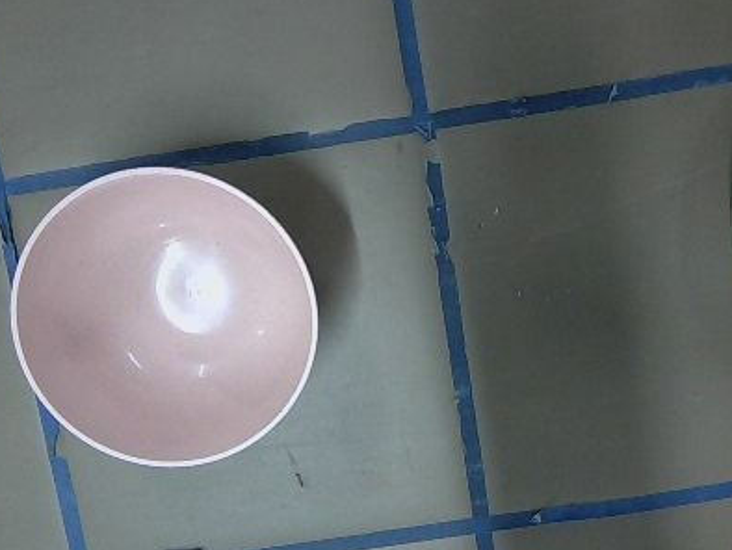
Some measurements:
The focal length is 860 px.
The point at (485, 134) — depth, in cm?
46.8 centimetres
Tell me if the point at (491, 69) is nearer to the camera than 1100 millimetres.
yes
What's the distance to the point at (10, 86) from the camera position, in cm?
47.4 centimetres
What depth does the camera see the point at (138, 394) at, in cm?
47.0 centimetres
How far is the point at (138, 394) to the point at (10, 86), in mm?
182 millimetres
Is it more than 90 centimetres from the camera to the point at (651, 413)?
no
